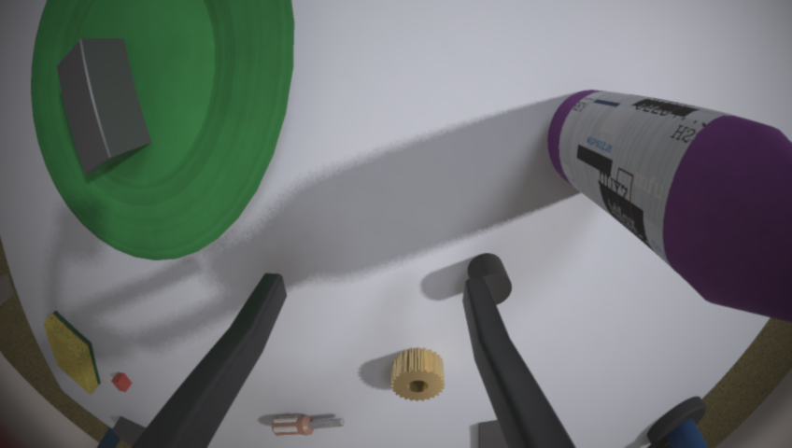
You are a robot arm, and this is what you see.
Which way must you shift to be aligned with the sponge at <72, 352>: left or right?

Left

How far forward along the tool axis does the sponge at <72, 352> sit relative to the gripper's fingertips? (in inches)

Roughly 1.5 in

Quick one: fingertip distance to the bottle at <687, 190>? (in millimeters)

Roughly 103 mm

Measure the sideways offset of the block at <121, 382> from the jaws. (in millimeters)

315 mm left

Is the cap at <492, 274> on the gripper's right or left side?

Right

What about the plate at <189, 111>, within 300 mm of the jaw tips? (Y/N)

Y

